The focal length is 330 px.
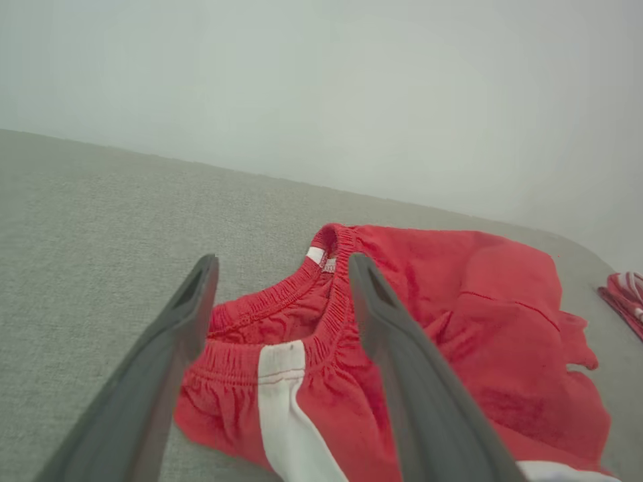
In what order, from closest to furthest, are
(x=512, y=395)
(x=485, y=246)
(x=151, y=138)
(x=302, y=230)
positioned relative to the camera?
(x=512, y=395) → (x=485, y=246) → (x=302, y=230) → (x=151, y=138)

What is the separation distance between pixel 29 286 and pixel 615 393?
455 millimetres

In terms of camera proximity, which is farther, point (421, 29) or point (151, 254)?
point (421, 29)

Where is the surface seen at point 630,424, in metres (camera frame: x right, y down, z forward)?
(0.249, 0.148, 0.269)

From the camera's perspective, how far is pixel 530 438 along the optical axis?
0.181 m

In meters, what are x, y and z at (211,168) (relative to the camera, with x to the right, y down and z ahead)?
(-0.134, -0.089, 0.383)

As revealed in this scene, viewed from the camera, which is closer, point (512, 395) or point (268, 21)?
point (512, 395)

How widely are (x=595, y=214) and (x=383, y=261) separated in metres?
0.816

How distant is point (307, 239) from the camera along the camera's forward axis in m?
0.304

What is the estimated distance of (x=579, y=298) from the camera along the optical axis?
0.404 m

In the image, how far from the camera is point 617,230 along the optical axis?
0.881 m

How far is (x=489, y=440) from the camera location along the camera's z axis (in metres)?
0.056

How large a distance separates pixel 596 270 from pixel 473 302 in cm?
46.2

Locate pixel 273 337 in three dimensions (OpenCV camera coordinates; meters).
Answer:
(-0.031, 0.061, 0.202)

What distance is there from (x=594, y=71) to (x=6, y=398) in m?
0.871

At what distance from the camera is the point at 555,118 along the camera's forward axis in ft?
2.129

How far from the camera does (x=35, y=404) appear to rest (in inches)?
5.07

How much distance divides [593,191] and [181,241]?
89.8 centimetres

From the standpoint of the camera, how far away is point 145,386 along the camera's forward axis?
0.059 meters

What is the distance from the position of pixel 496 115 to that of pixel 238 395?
656mm

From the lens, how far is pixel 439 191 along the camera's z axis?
68.7cm

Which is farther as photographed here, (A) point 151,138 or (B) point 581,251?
(B) point 581,251

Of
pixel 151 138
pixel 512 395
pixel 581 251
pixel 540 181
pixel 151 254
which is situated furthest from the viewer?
pixel 540 181
